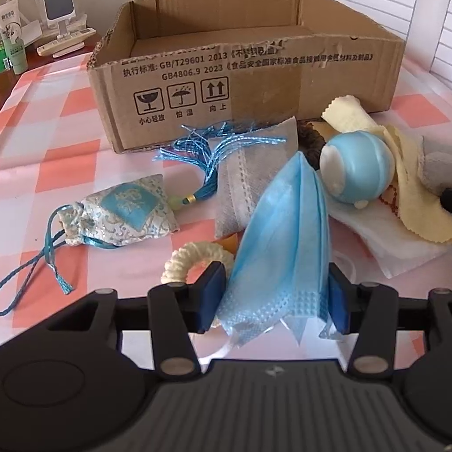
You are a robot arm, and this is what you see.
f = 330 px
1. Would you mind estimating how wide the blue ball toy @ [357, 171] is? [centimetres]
It's about 4.5 centimetres across.
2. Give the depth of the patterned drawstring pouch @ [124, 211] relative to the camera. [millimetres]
About 174 millimetres from the camera.
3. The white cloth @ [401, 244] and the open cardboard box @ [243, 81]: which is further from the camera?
The open cardboard box is farther.
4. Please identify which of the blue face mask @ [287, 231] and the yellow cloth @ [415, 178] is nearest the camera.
The nearer one is the blue face mask.
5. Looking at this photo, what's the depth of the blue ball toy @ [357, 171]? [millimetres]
About 186 millimetres from the camera.
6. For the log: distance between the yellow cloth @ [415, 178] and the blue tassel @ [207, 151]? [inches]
Best guess: 5.8 inches.
